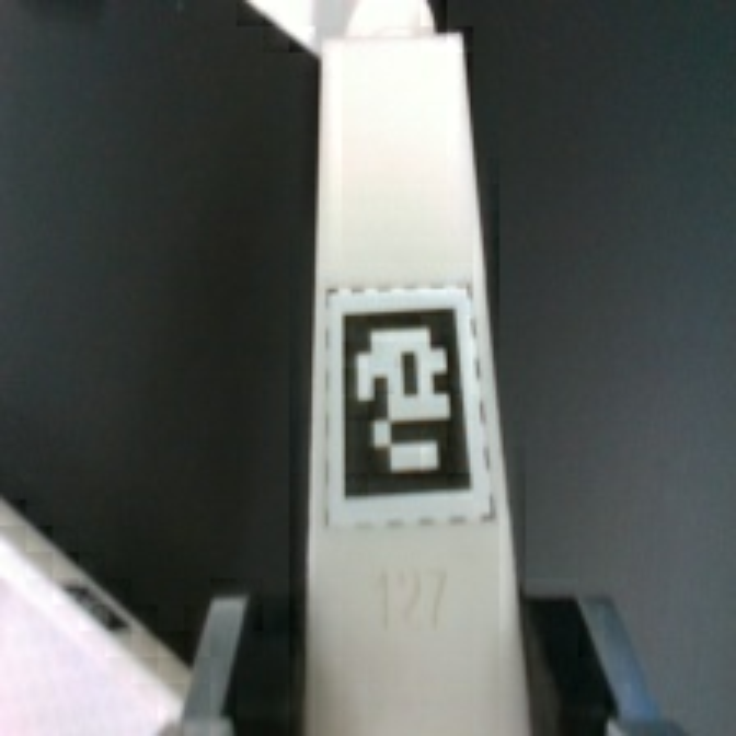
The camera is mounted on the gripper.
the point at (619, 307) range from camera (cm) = 23.5
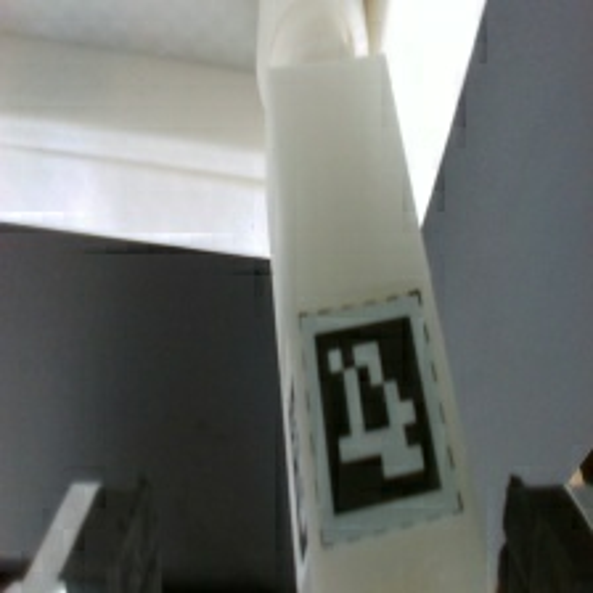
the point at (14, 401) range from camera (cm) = 25.3
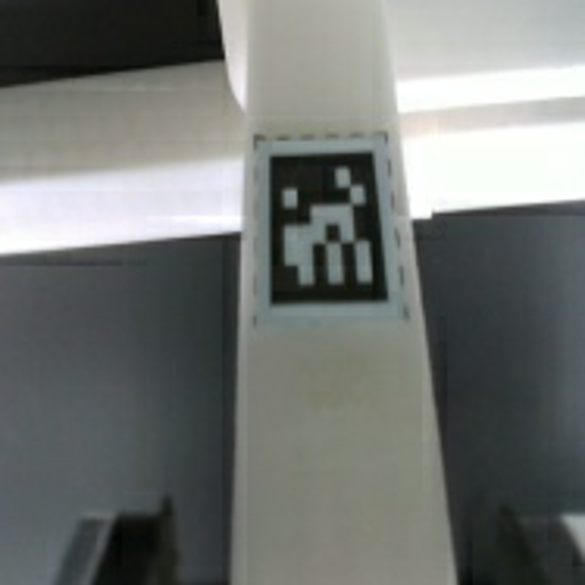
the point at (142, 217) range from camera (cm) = 17.3
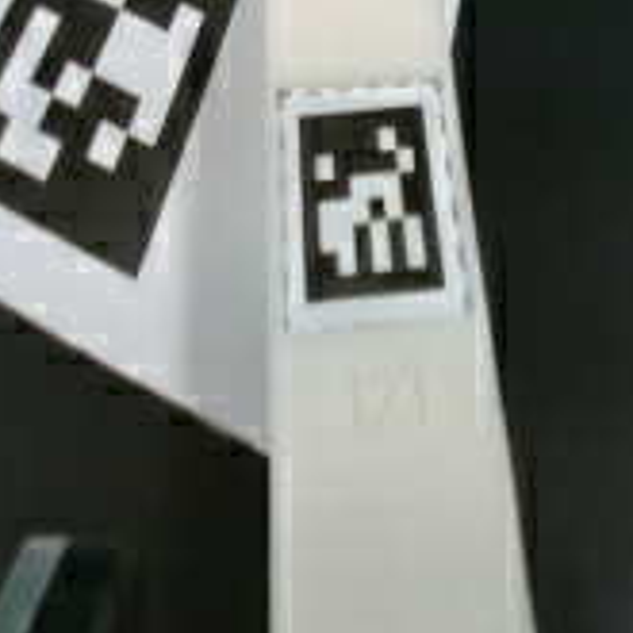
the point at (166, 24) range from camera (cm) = 14.1
